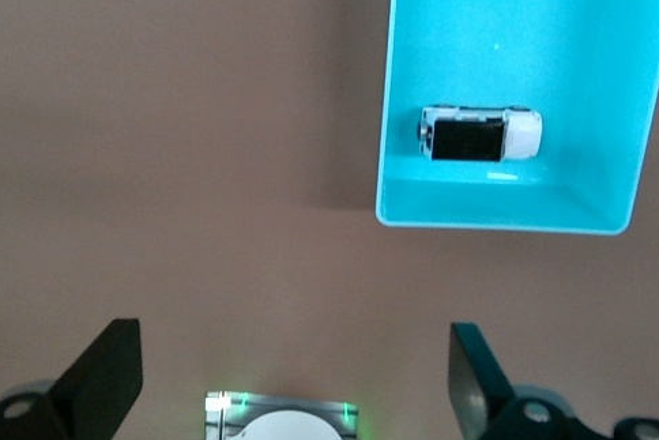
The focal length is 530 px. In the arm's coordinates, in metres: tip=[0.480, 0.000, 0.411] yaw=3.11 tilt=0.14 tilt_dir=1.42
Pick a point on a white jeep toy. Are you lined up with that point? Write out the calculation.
White jeep toy: at (481, 136)
Where the gripper would land: (326, 100)
Offset right in the image ≈ 0.152 m
Offset up in the image ≈ -0.027 m
Image right, in the arm's axes = (cos(yaw), sin(yaw)) = (cos(3.11), sin(3.11)) = (-1.000, 0.032)
Image up, in the arm's axes = (-sin(yaw), cos(yaw)) = (-0.032, -1.000)
Move = offset right · image right + offset up · image up = 0.152 · (-1.000, 0.032) + (-0.027) · (-0.032, -1.000) = (-0.151, 0.032) m
New position = tip + move = (0.480, 0.000) + (-0.151, 0.032) = (0.329, 0.032) m
Distance to move = √((-0.151)² + 0.032²) = 0.154 m
Lined up (within 0.02 m)? 0.154 ≥ 0.02, so no
